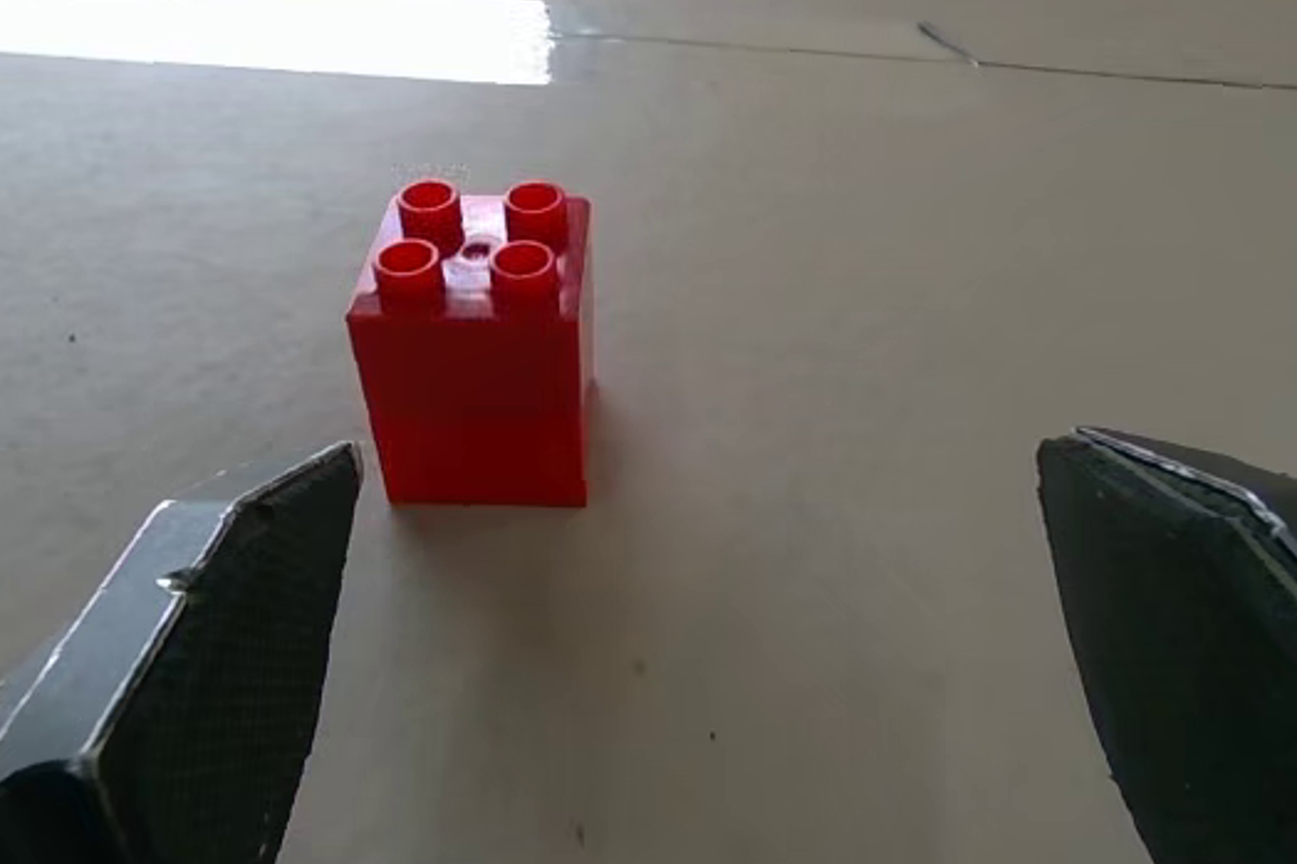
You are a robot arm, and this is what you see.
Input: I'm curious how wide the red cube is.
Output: 0.033 metres.
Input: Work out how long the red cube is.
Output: 0.047 metres.
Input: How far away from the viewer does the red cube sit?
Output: 0.136 metres.
